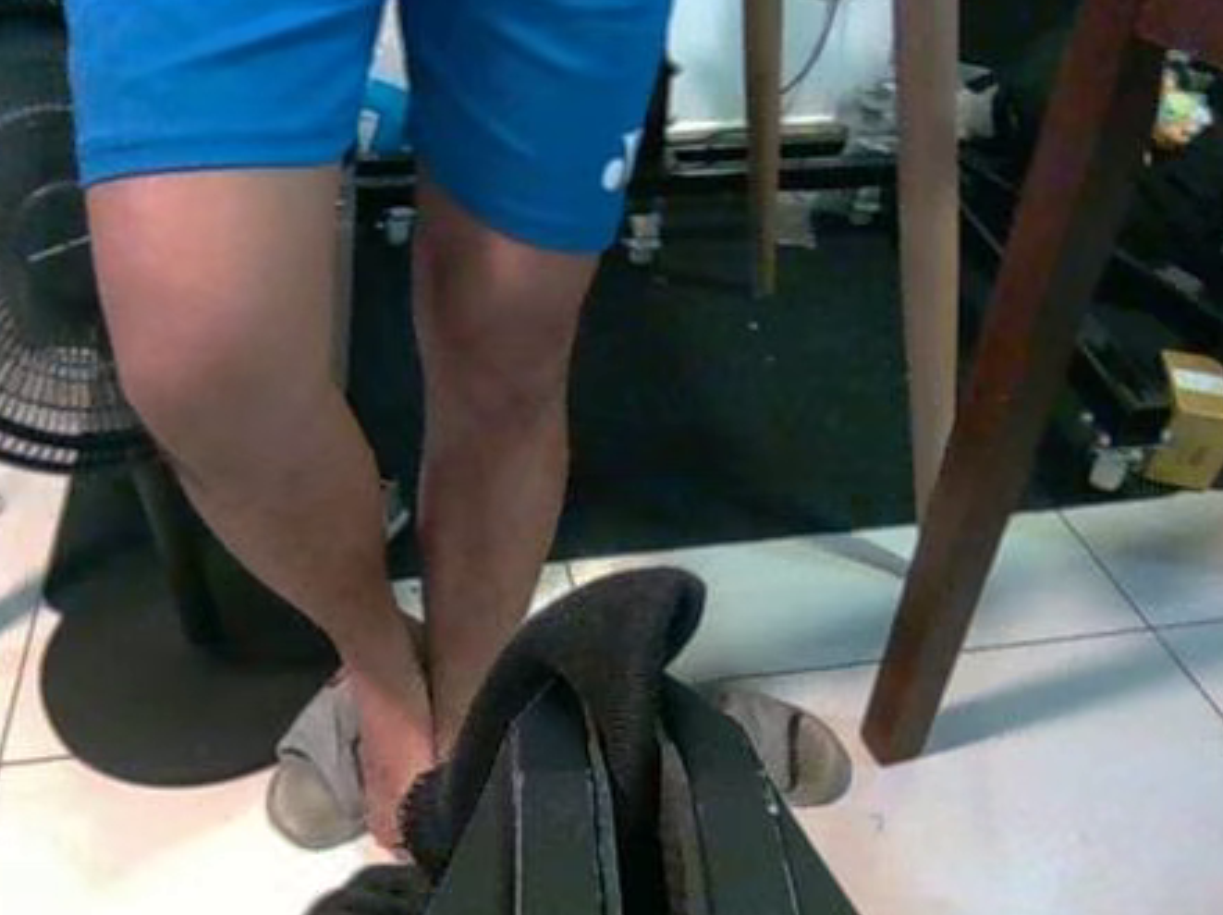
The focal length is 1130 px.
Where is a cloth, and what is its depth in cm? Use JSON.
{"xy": [223, 29], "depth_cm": 49.6}
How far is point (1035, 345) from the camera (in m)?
0.678
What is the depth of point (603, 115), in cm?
58.8
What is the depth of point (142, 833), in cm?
92.2
